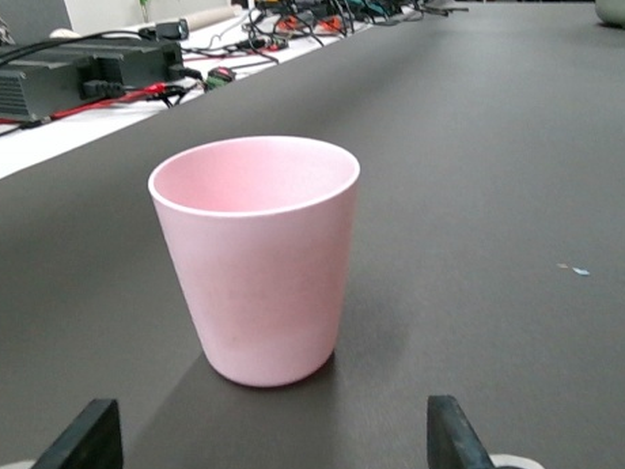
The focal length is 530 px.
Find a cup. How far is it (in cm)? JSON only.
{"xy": [256, 258], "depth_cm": 16.8}
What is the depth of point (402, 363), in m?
0.218
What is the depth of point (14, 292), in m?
0.275
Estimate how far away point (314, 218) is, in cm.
16.6
